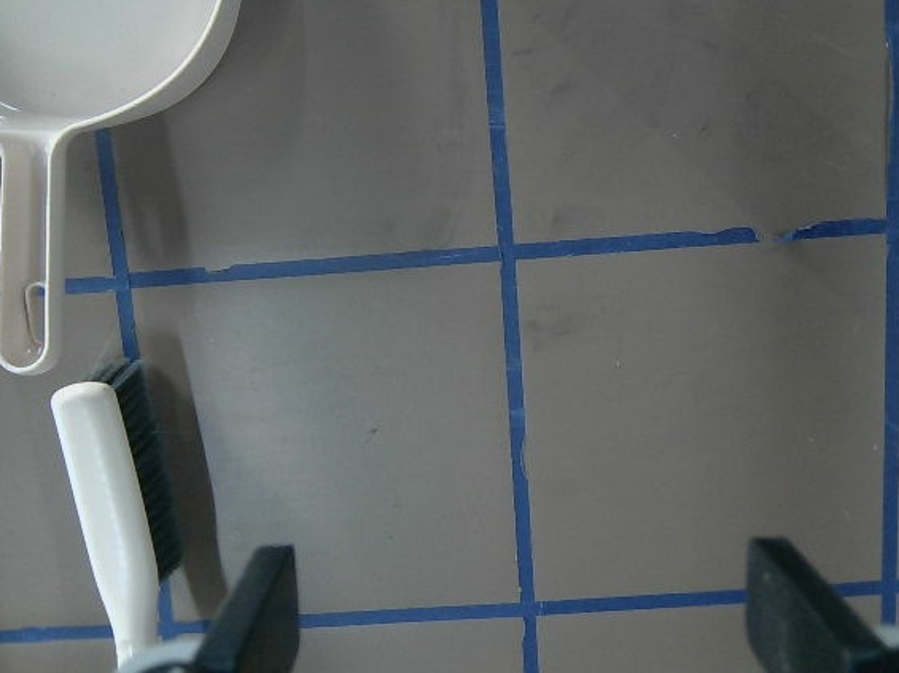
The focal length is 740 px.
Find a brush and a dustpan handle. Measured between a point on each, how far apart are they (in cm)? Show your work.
Brush: pixel (104, 417), depth ~ 42.3 cm
Dustpan handle: pixel (31, 268), depth ~ 40.1 cm
Offset in the image plane ~ 9.1 cm
Depth offset = 42.3 - 40.1 = 2.2 cm
Distance = sqrt(offset in the image plane**2 + depth offset**2) = sqrt(9.1**2 + 2.2**2) = 9.4 cm
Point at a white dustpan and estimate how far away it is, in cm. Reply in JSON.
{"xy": [94, 16], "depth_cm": 44.3}
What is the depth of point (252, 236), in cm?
45.9
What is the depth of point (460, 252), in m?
0.457
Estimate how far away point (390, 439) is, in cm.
47.6
